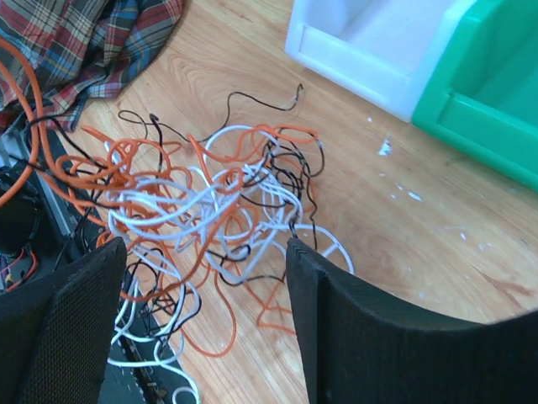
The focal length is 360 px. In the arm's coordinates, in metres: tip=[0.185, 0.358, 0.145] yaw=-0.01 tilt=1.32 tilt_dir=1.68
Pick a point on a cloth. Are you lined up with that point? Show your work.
Cloth: pixel (89, 42)
Going straight down, the gripper lands at: (292, 296)
Offset right in the image ≈ -0.198 m
Offset up in the image ≈ 0.290 m
Image right, in the arm's axes = (cos(yaw), sin(yaw)) = (cos(-0.01), sin(-0.01)) = (1.000, -0.010)
Image up, in the arm's axes = (-sin(yaw), cos(yaw)) = (0.010, 1.000)
Move = offset right × image right + offset up × image up = -0.198 × (1.000, -0.010) + 0.290 × (0.010, 1.000) = (-0.195, 0.292) m
Goal = tip + move = (0.185, 0.358) + (-0.195, 0.292) = (-0.010, 0.650) m
Distance to move = √((-0.195)² + 0.292²) = 0.351 m
Lined up (within 0.02 m)? 0.351 ≥ 0.02, so no
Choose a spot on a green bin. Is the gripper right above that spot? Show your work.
Green bin: pixel (490, 66)
Going straight down, the gripper lands at: (292, 296)
Offset right in the image ≈ 0.151 m
Offset up in the image ≈ 0.133 m
Image right, in the arm's axes = (cos(yaw), sin(yaw)) = (cos(-0.01), sin(-0.01)) = (1.000, -0.010)
Image up, in the arm's axes = (-sin(yaw), cos(yaw)) = (0.010, 1.000)
Move = offset right × image right + offset up × image up = 0.151 × (1.000, -0.010) + 0.133 × (0.010, 1.000) = (0.152, 0.131) m
Goal = tip + move = (0.185, 0.358) + (0.152, 0.131) = (0.337, 0.489) m
Distance to move = √(0.152² + 0.131²) = 0.201 m
Lined up (within 0.02 m)? 0.201 ≥ 0.02, so no
